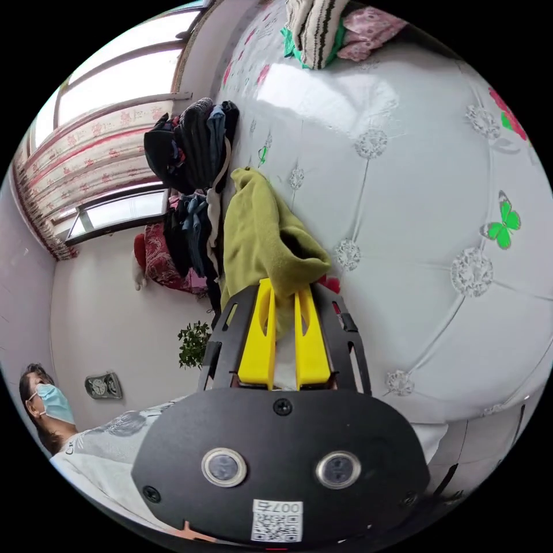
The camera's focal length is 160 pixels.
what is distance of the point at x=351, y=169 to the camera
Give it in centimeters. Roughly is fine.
13 cm
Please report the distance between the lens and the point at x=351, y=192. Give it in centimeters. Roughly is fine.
14 cm
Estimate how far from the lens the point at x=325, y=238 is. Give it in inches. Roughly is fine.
7 in
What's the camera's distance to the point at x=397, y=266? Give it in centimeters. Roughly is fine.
12 cm
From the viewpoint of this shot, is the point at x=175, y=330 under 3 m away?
yes
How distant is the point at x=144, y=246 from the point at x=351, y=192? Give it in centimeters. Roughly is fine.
195 cm
